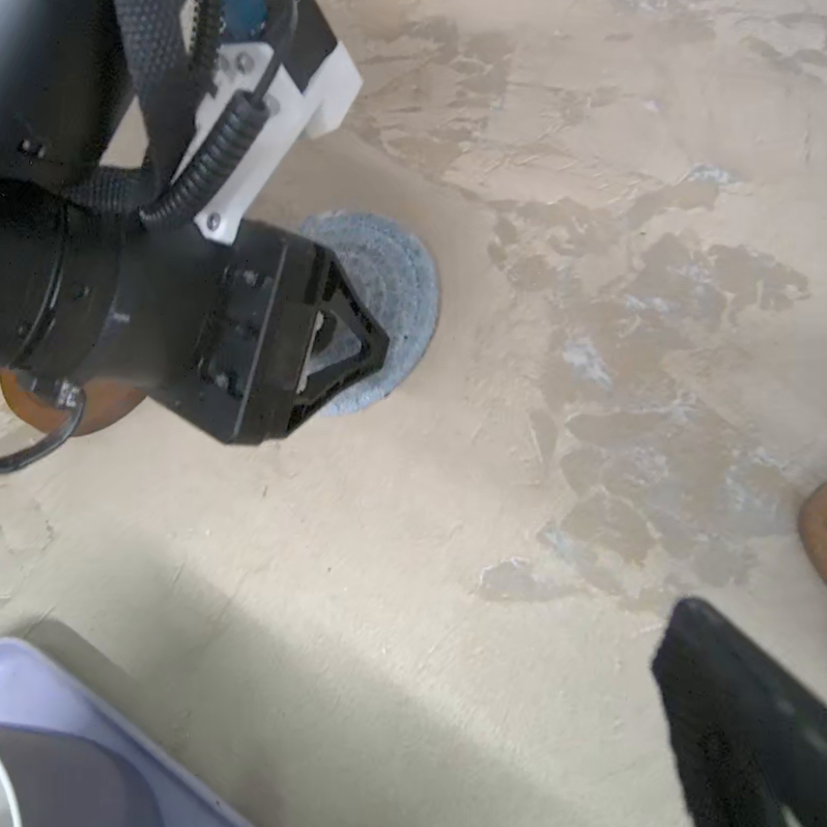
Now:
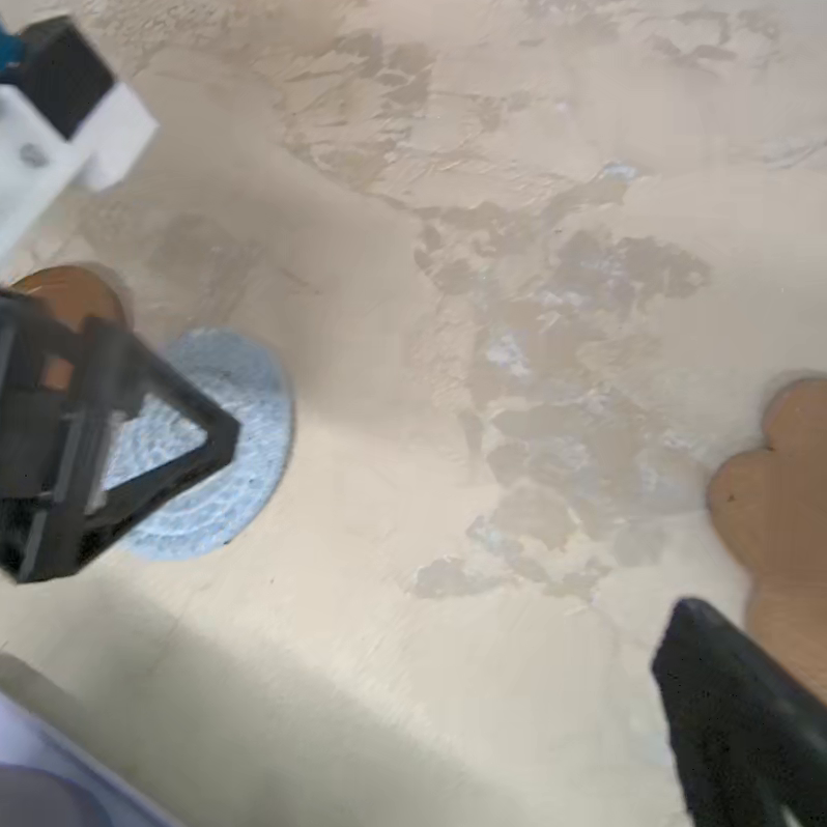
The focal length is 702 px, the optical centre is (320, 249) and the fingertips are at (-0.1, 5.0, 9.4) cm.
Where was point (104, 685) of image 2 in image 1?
[152, 658]
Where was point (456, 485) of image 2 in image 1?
[527, 487]
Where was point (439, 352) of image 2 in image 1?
[512, 350]
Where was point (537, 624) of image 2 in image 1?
[611, 638]
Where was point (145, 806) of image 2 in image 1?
[191, 785]
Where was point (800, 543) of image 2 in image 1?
out of view
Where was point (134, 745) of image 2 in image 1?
[181, 722]
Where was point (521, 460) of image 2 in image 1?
[597, 467]
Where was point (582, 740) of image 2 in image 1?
[658, 762]
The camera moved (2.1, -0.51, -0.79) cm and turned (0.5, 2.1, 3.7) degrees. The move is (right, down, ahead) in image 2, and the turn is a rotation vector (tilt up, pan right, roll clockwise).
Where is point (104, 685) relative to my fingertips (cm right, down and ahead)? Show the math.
In image 1: (152, 658)
Lens distortion: small
With the camera's turn undone = (152, 658) rotated by (-0.5, -2.1, -3.7) degrees = (151, 681)
Shift in x = 151 - 104 = 47 px
Pixels from centre = 151 - 320 = -169 px
Depth = (focal length × move right - pixels from centre × move ahead) / shift = (702 × 2.1 - (-169) × (-0.79)) / 47 = (1474.2 - 133.51) / 47 = 1340.69 / 47 = 28.5 cm
Right of the camera ≈ -8.8 cm
Down from the camera ≈ 16.6 cm
Offset = (right, down, depth) - fingertips = (-8.8, 16.6, 28.5) - (-0.1, 5.0, 9.4) = (-8.7, 11.6, 19.1) cm
Is that point where the fingertips would close? no
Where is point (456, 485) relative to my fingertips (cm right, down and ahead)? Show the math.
In image 1: (527, 487)
Lens distortion: small
With the camera's turn undone = (527, 487) rotated by (-0.5, -2.1, -3.7) degrees = (515, 478)
Shift in x = 515 - 456 = 59 px
Pixels from centre = 515 - 320 = 195 px
Depth = (focal length × move right - pixels from centre × move ahead) / shift = (702 × 2.1 - 195 × (-0.79)) / 59 = (1474.2 - (-154.05)) / 59 = 1628.25 / 59 = 27.6 cm
Right of the camera ≈ 5.3 cm
Down from the camera ≈ 8.6 cm
Offset = (right, down, depth) - fingertips = (5.3, 8.6, 27.6) - (-0.1, 5.0, 9.4) = (5.4, 3.6, 18.2) cm
Is that point where the fingertips would close? no
